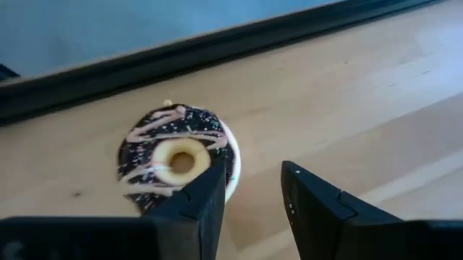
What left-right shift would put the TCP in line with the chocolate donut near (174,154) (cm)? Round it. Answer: Left 5 centimeters.
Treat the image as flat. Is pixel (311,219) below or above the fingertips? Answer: Below.
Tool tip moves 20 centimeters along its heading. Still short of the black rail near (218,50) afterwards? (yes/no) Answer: No.
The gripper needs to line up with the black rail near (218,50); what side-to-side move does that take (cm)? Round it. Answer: Left 2 centimeters.
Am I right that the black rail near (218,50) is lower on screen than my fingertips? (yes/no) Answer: No.
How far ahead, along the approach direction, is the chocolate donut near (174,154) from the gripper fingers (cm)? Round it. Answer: Approx. 4 centimeters.
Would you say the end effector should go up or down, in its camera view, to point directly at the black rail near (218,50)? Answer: Up.
